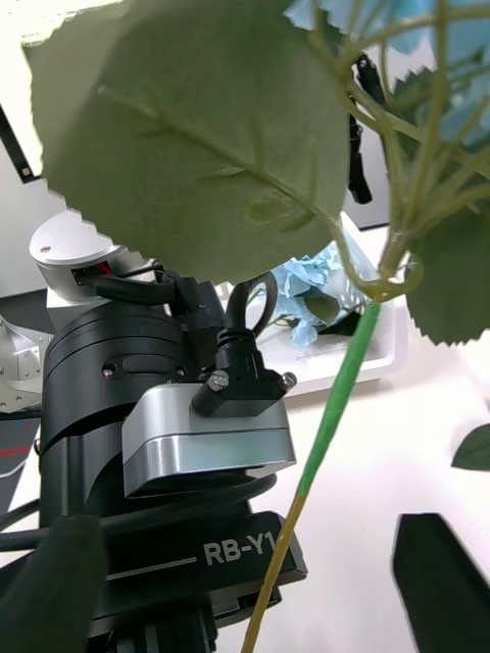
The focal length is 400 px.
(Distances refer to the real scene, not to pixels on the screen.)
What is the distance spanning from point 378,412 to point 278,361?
155 millimetres

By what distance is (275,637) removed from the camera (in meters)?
0.338

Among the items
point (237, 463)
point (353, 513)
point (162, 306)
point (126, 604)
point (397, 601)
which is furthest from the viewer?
point (353, 513)

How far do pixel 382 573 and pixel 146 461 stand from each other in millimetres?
353

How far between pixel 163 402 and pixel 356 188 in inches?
38.26

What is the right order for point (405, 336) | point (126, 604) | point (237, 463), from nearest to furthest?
1. point (237, 463)
2. point (126, 604)
3. point (405, 336)

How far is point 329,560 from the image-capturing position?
0.375m

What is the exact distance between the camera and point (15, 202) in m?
2.125

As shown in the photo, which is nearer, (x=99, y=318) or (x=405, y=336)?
(x=99, y=318)

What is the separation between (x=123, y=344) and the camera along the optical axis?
200mm

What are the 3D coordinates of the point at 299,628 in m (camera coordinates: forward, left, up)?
(0.339, -0.051, -0.257)

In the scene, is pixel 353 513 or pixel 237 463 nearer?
pixel 237 463

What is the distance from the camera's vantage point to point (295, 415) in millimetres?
509

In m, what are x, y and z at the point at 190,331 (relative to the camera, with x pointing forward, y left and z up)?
(0.236, 0.029, -0.002)

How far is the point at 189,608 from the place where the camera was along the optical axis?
14.2 cm

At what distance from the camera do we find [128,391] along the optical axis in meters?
0.178

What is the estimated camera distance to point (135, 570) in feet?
0.440

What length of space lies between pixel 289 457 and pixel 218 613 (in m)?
0.097

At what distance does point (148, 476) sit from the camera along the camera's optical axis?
0.100 m

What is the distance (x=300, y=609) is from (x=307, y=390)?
0.233 metres

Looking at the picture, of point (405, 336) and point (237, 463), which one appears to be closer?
point (237, 463)

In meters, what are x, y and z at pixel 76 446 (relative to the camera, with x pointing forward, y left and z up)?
(0.163, 0.067, -0.048)

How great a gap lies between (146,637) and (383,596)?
0.952 ft
